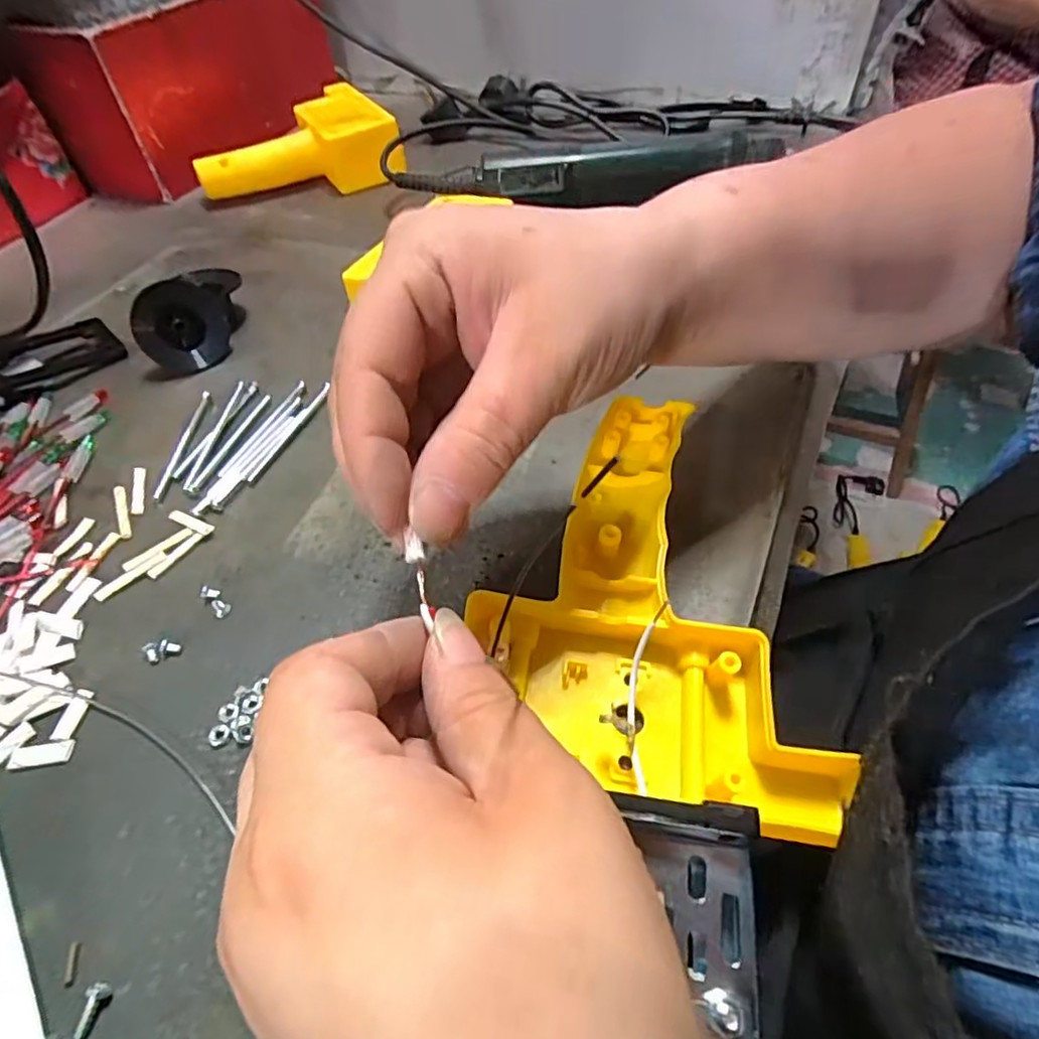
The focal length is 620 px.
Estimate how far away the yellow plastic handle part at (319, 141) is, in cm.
53.0
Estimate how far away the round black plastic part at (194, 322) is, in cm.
36.4
